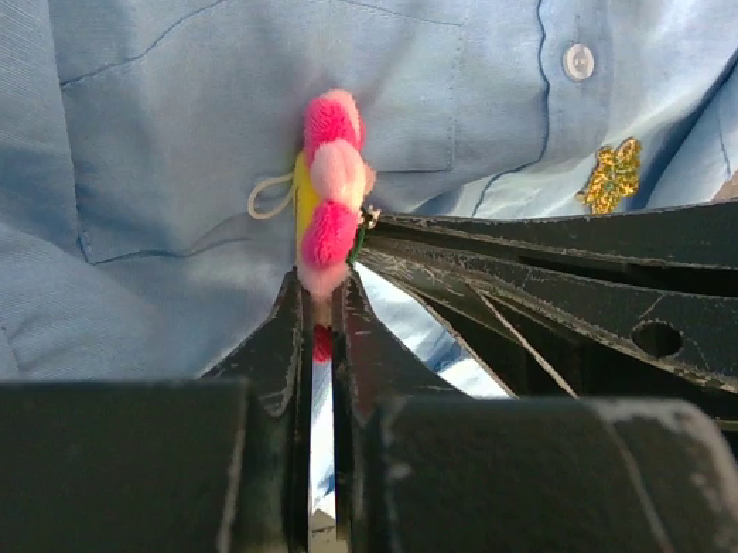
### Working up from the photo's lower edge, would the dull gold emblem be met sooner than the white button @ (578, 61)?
yes

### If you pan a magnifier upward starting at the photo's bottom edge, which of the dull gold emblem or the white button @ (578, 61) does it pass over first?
the dull gold emblem

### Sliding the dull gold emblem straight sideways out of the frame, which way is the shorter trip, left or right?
right

